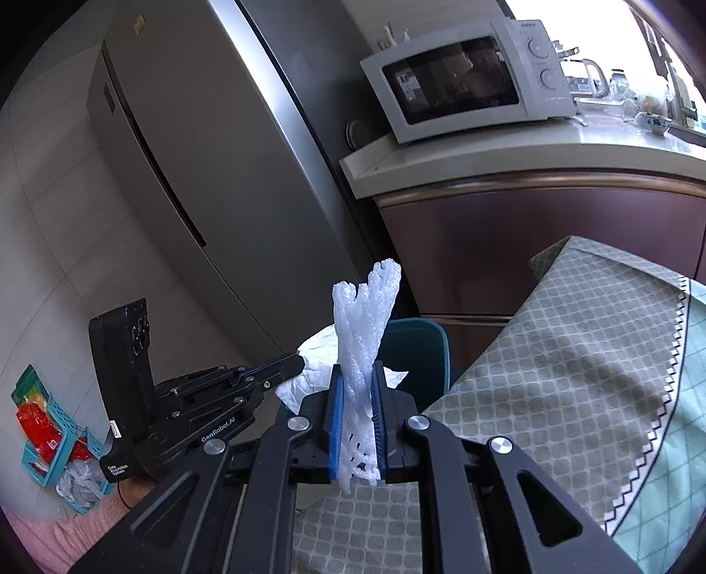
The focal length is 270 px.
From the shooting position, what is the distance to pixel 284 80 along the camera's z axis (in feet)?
1.193

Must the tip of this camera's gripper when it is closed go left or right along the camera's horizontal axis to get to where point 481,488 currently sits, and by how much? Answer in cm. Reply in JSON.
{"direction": "right", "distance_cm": 3.4}

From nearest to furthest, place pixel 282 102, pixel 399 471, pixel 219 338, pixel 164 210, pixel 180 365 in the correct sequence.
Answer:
pixel 399 471
pixel 282 102
pixel 164 210
pixel 180 365
pixel 219 338

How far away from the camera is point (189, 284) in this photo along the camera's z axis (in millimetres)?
1029

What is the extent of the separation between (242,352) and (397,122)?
1.223 meters

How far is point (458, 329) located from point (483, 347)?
8.6cm

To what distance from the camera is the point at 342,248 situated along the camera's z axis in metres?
0.513

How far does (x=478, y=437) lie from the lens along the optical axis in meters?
0.151

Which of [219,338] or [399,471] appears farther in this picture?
[219,338]

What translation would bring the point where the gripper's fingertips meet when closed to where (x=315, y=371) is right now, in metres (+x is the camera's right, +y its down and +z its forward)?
(-0.029, 0.010, 0.061)

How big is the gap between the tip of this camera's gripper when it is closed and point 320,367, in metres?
0.069

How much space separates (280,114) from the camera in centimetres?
37.0

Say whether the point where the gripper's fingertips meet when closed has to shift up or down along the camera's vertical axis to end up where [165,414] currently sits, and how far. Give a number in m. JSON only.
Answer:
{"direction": "down", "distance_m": 0.025}

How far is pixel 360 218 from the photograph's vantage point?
21.46 inches

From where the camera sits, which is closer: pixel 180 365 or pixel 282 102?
pixel 282 102

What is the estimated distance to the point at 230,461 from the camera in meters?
0.061

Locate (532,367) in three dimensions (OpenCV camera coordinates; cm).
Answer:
(13.1, 4.6, 16.6)

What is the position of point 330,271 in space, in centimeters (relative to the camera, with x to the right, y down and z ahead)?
(-5.1, -7.3, 57.0)

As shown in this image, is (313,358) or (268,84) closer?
(313,358)

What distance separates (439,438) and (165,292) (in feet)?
4.227

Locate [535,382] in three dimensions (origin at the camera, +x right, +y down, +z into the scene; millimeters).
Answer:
(129, 54, 157)

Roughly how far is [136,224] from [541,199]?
1383 millimetres

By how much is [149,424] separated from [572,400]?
260 millimetres

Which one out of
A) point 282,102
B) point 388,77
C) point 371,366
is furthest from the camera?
point 388,77

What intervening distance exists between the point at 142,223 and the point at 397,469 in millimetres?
1286

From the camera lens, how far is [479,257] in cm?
48.2

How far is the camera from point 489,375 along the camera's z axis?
179mm
